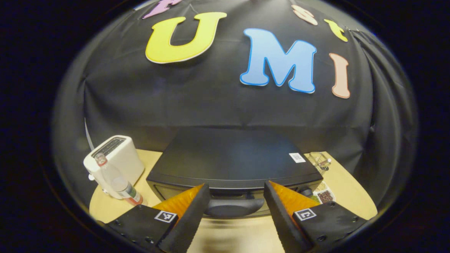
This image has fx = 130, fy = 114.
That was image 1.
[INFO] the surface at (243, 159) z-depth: 9.2in
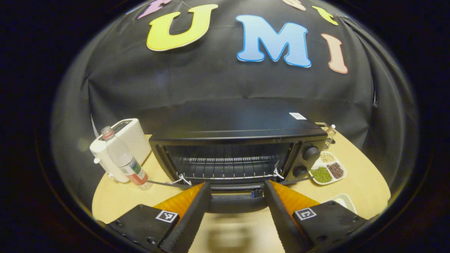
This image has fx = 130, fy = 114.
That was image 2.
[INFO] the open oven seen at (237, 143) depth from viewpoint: 7.3in
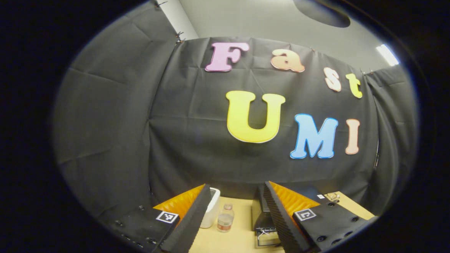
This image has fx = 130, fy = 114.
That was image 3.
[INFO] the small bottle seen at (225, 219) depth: 13.4in
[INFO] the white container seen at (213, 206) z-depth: 16.3in
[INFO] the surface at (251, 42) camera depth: 28.9in
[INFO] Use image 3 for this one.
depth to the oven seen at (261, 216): 13.7in
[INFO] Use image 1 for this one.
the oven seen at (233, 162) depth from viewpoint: 8.9in
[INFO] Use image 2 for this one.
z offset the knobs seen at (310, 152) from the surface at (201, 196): 3.0in
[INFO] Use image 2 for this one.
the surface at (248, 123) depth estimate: 8.9in
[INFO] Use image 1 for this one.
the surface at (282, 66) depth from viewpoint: 16.1in
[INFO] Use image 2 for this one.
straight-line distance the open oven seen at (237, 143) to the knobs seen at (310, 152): 5.6in
